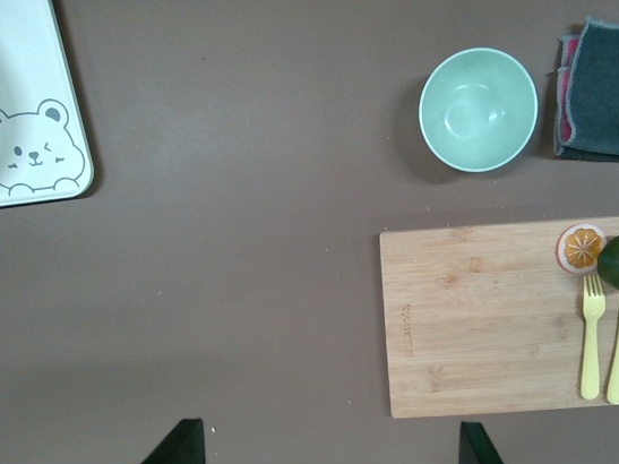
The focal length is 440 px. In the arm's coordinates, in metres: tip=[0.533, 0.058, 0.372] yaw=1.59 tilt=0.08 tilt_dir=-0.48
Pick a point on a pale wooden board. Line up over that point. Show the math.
Pale wooden board: at (483, 319)
Going straight down, the gripper lands at: (363, 266)
Offset right in the image: about 0.143 m
Offset up in the image: about -0.064 m
Image right, in the arm's axes = (cos(yaw), sin(yaw)) = (cos(1.59), sin(1.59)) = (-0.019, 1.000)
Image up, in the arm's axes = (-sin(yaw), cos(yaw)) = (-1.000, -0.019)
Move = offset right * image right + offset up * image up = 0.143 * (-0.019, 1.000) + (-0.064) * (-1.000, -0.019) = (0.061, 0.144) m
New position = tip + move = (0.533, 0.058) + (0.061, 0.144) = (0.594, 0.202) m
Length of the move = sqrt(0.061^2 + 0.144^2) = 0.156 m
Already lined up (within 0.02 m)? 0.156 >= 0.02, so no
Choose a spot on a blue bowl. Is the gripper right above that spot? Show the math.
Blue bowl: at (479, 101)
Going straight down, the gripper lands at: (363, 266)
Offset right in the image: about 0.129 m
Offset up in the image: about 0.185 m
Image right, in the arm's axes = (cos(yaw), sin(yaw)) = (cos(1.59), sin(1.59)) = (-0.019, 1.000)
Image up, in the arm's axes = (-sin(yaw), cos(yaw)) = (-1.000, -0.019)
Move = offset right * image right + offset up * image up = 0.129 * (-0.019, 1.000) + 0.185 * (-1.000, -0.019) = (-0.187, 0.125) m
New position = tip + move = (0.533, 0.058) + (-0.187, 0.125) = (0.346, 0.183) m
Length of the move = sqrt((-0.187)^2 + 0.125^2) = 0.225 m
Lined up (within 0.02 m)? 0.225 >= 0.02, so no
